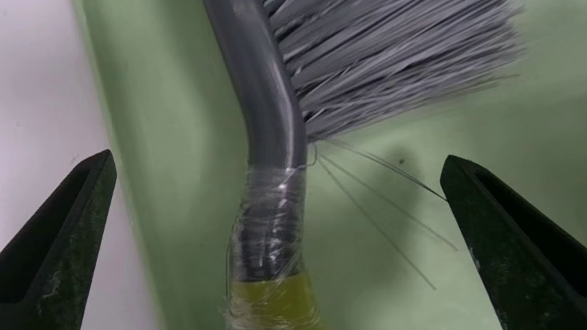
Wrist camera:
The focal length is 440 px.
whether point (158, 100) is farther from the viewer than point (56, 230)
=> Yes
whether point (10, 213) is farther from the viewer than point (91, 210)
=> Yes
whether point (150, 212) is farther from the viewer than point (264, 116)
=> Yes
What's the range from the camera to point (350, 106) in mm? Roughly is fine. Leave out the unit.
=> 137
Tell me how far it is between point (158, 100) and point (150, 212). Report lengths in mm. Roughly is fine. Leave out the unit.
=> 39
